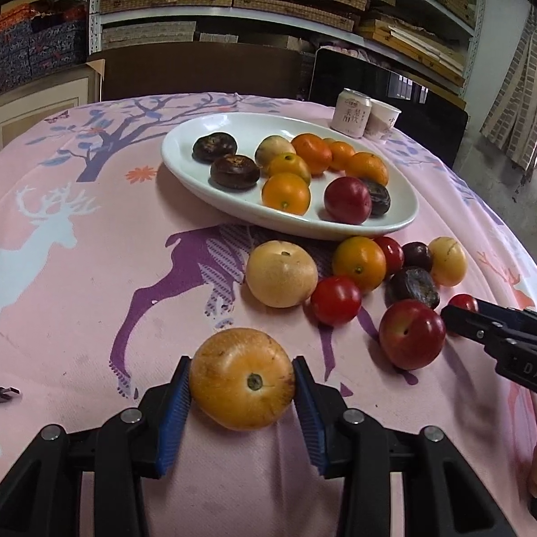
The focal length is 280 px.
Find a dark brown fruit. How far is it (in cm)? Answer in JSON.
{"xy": [234, 171], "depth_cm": 20.9}
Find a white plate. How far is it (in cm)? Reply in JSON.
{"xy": [249, 128], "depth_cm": 30.7}
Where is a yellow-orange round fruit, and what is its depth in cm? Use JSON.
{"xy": [241, 378], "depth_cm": 10.0}
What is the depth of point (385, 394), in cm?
13.4
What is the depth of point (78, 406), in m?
0.110
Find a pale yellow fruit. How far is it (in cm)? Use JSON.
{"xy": [281, 272], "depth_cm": 14.0}
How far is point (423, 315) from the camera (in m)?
0.128
